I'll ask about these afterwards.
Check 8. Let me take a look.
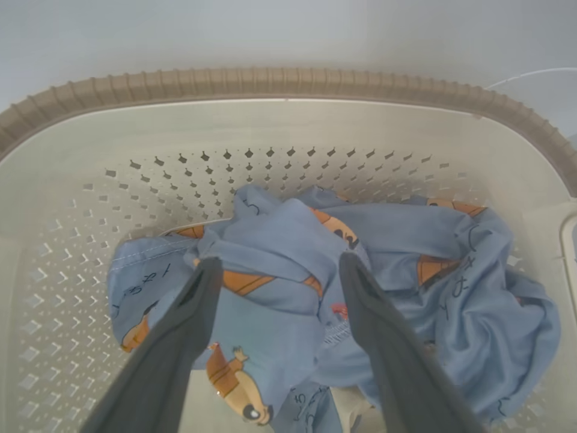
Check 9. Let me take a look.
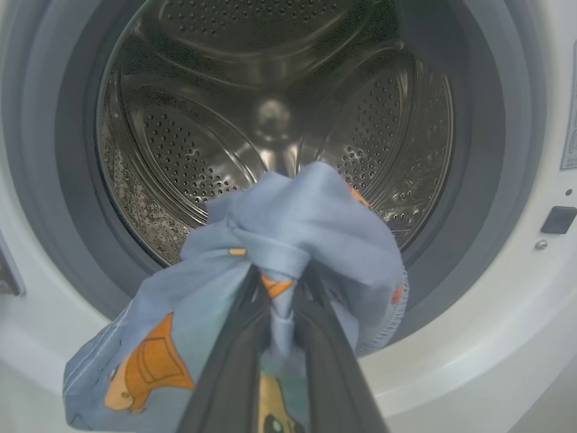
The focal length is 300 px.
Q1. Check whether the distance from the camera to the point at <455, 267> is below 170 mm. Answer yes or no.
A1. No

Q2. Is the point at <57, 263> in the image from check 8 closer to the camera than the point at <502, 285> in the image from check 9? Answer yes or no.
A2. Yes

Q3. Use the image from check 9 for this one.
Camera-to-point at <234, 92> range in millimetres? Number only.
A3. 414

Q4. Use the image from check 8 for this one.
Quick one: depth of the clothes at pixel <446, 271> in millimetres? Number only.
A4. 153

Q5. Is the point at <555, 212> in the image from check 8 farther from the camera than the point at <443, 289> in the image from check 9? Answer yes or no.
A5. No

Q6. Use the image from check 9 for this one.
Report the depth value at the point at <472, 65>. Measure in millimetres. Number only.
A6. 166

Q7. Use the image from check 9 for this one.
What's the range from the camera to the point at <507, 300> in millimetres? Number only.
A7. 237

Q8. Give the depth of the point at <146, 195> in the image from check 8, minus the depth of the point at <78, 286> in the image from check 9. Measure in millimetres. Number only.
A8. -27

